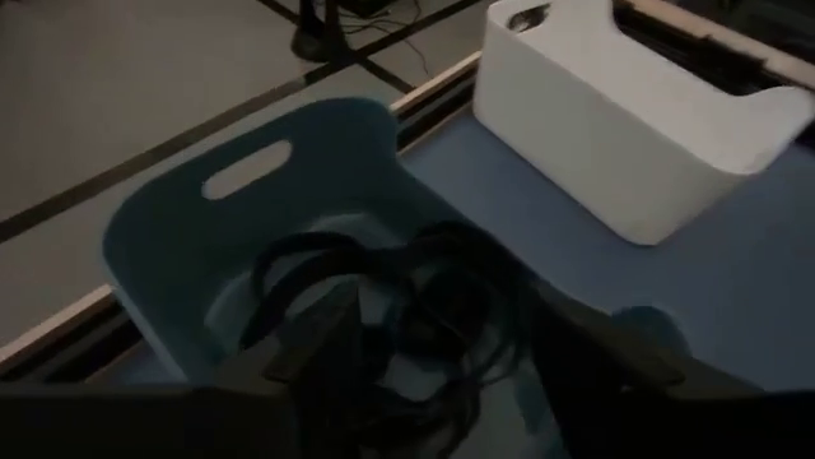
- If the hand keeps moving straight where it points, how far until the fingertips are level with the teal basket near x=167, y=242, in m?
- 0.066 metres.
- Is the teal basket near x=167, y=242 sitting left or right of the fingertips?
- Left.
